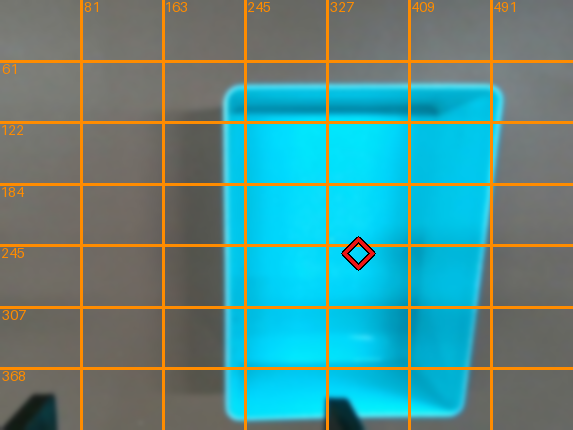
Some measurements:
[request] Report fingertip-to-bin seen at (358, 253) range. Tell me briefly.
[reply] Something like 0.390 m.
